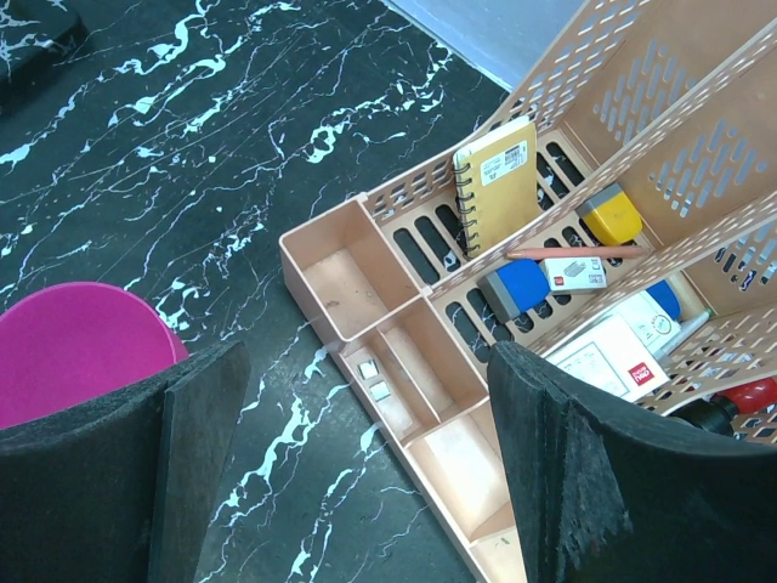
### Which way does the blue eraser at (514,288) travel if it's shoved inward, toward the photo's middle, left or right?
Left

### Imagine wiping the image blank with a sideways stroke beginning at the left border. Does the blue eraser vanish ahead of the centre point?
No

